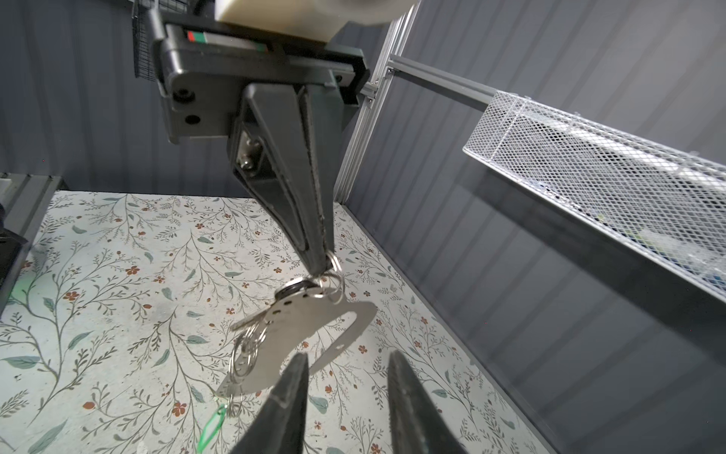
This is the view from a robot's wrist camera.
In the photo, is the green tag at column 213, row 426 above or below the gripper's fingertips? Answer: below
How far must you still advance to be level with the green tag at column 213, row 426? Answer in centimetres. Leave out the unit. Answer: 11.2
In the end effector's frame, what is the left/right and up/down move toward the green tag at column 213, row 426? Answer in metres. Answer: left 0.165 and down 0.263
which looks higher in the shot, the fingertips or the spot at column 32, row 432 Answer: the fingertips
